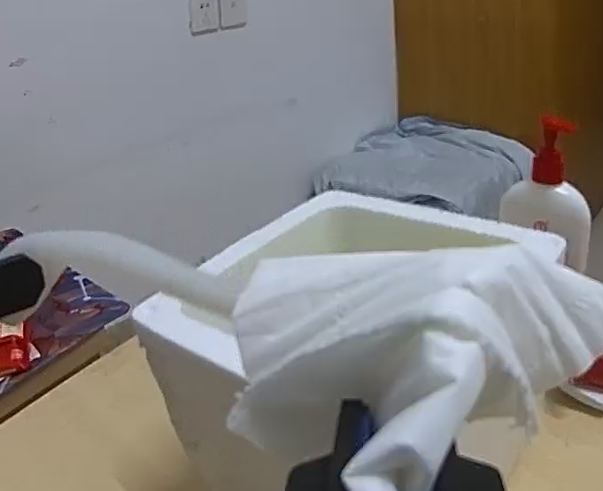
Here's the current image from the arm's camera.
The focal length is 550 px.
Q1. i need the depth for the spot at (501, 135)
Reply in plain English.
A1. Close to 1.65 m.

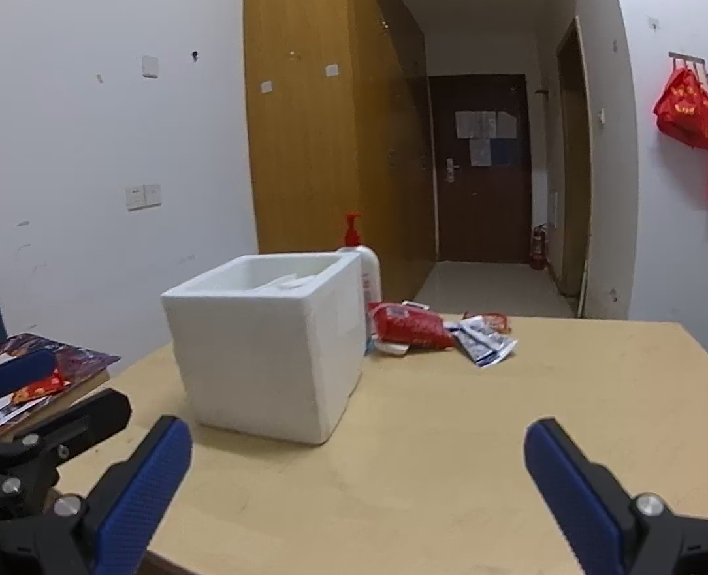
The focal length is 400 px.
Q2. i need the depth for the spot at (232, 142)
Reply in plain English.
A2. Close to 1.81 m.

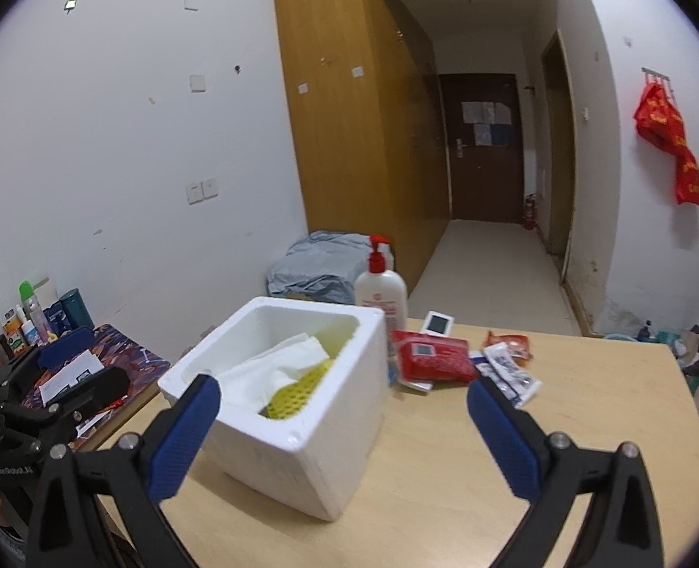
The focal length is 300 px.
Q3. i need the depth for the spot at (573, 209)
Reply in plain English.
A3. Close to 1.69 m.

